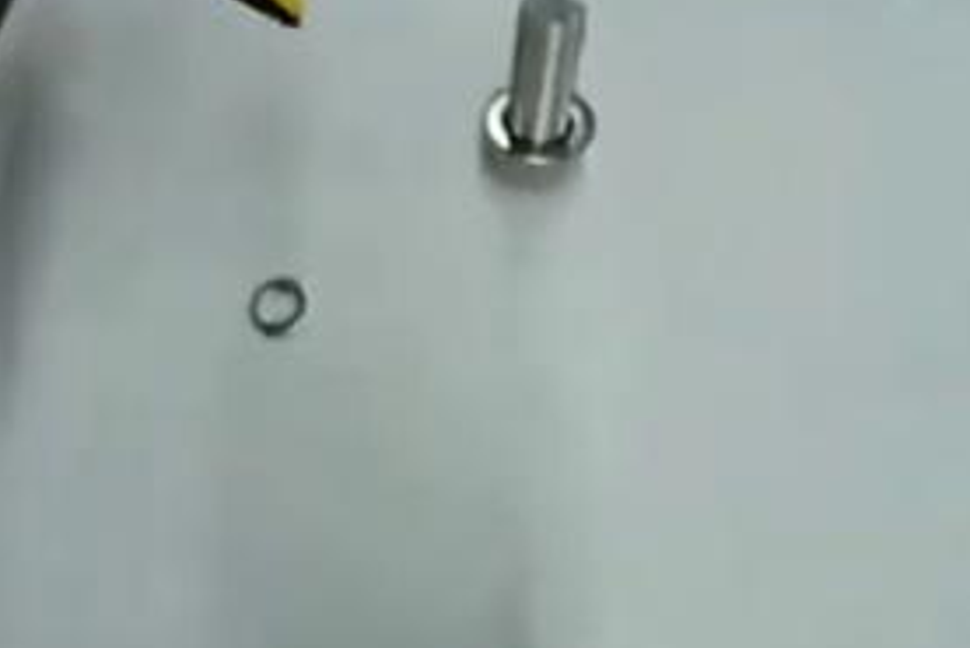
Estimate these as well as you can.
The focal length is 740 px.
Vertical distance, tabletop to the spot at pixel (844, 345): 0.0 cm.
